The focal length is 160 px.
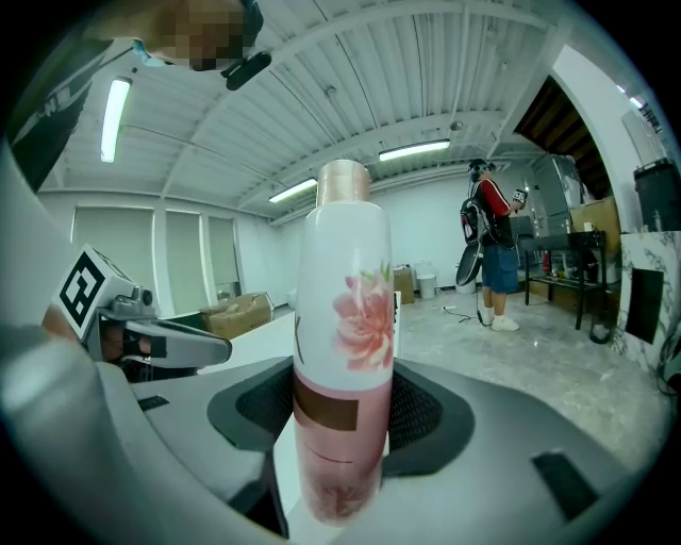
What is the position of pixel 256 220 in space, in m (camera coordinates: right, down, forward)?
(-2.314, -1.427, 3.997)

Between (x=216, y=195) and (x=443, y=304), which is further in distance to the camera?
(x=216, y=195)

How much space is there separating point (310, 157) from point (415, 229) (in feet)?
8.699

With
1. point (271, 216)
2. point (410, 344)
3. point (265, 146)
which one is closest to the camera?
point (410, 344)

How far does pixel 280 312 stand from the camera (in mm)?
3774

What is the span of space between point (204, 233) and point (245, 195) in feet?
3.986

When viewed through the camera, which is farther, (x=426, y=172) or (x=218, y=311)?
(x=426, y=172)

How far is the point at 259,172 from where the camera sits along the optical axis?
7.994 ft

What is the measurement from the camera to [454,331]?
1487 millimetres

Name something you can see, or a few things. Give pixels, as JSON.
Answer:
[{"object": "white-and-pink flower-print bottle", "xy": [341, 319]}]

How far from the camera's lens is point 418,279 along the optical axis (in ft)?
9.902

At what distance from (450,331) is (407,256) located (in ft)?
7.553

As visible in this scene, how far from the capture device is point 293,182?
3147 mm

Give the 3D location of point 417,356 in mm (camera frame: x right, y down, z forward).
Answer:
(672, 735, 1254)

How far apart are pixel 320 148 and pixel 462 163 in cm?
322.9

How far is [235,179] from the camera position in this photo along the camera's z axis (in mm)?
2516

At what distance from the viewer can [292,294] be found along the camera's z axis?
407.8 cm

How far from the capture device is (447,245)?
3.195m
